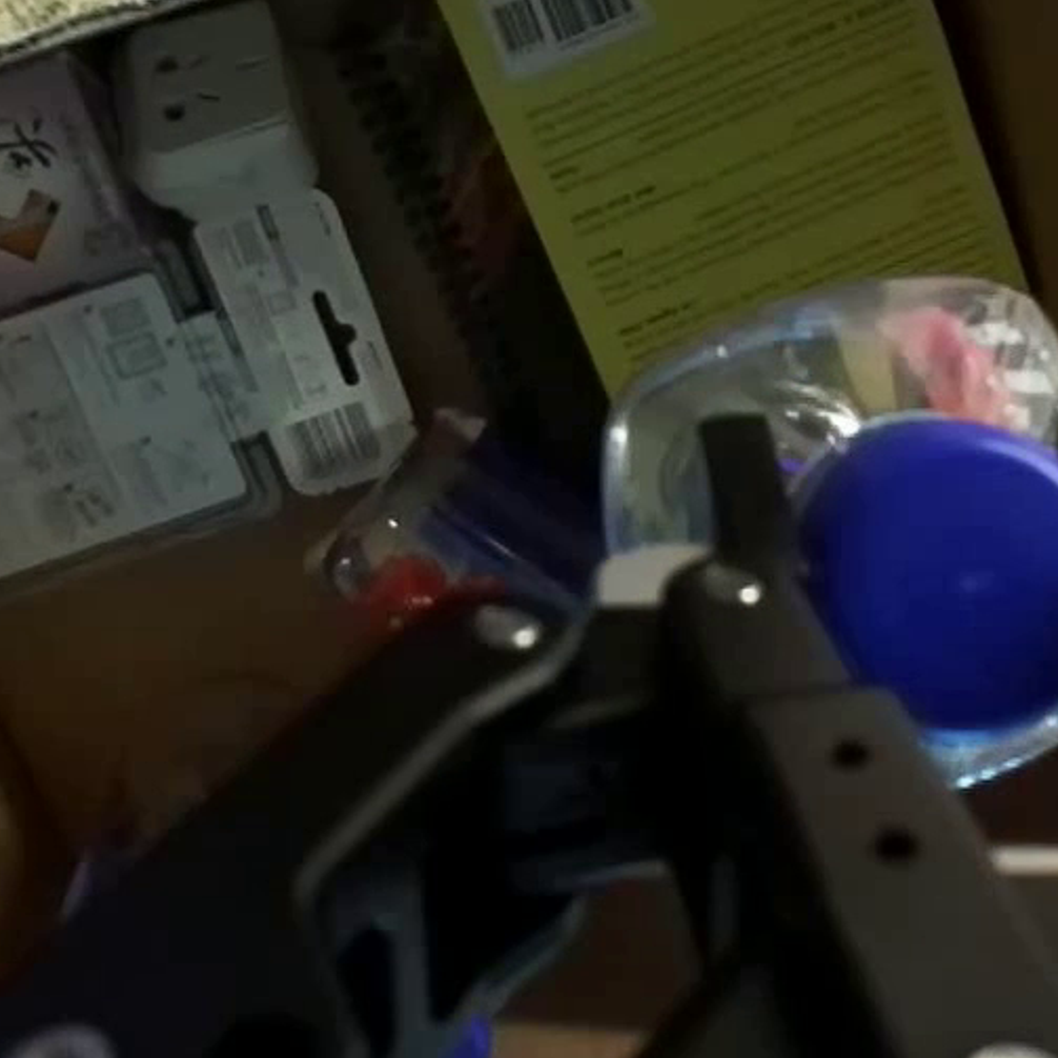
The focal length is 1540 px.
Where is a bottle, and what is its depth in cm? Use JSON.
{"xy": [916, 381], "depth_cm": 18.4}
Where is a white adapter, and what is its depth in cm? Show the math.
Location: (205, 93)
Edge pixels: (121, 138), (291, 89)
Apparent size = sqrt((291 - 121)^2 + (138 - 89)^2) = 177 px
Real size ≈ 5.0 cm
Depth = focal length * real size / apparent size = 1540 * 5.0 / 177 = 43.5 cm
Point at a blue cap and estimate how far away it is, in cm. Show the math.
Location: (951, 518)
Edge pixels: (958, 421), (958, 730)
Apparent size = 730 - 421 = 309 px
Real size ≈ 2.9 cm
Depth = focal length * real size / apparent size = 1540 * 2.9 / 309 = 14.5 cm
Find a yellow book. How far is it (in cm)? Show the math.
Location: (699, 41)
Edge pixels: (518, 182), (941, 36)
Apparent size = sqrt((941 - 518)^2 + (182 - 36)^2) = 447 px
Real size ≈ 13.9 cm
Depth = focal length * real size / apparent size = 1540 * 13.9 / 447 = 47.9 cm
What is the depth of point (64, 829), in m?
0.553
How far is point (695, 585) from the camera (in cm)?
12.8
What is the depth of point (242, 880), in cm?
9.2
